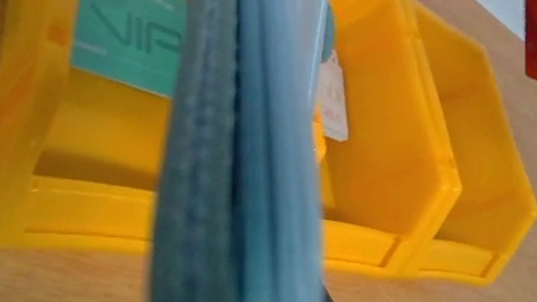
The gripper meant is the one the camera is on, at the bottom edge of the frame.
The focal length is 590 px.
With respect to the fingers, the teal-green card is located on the left.
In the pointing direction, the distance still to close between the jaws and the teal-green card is 0.211 metres.
